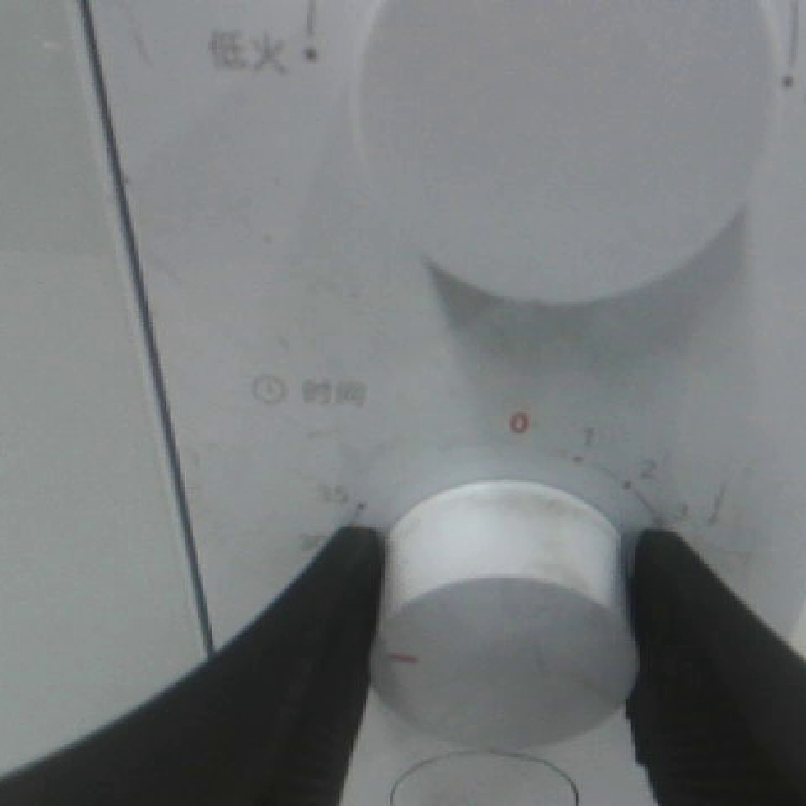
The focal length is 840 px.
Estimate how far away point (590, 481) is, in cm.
11.5
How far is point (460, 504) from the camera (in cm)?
11.2
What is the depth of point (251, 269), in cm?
9.8
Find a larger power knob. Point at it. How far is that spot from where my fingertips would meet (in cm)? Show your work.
Where the fingertips would meet: pixel (505, 590), depth: about 12.0 cm
Larger power knob: pixel (554, 136), depth: about 7.3 cm
Ahead = object depth - fingertip depth = 7.3 - 12.0 = -4.7 cm
Right of the fingertips: about 0.4 cm
Down from the fingertips: about -5.2 cm
Distance = sqrt(ahead^2 + right^2 + down^2) = sqrt((-4.7)^2 + 0.4^2 + (-5.2)^2) = 7.0 cm
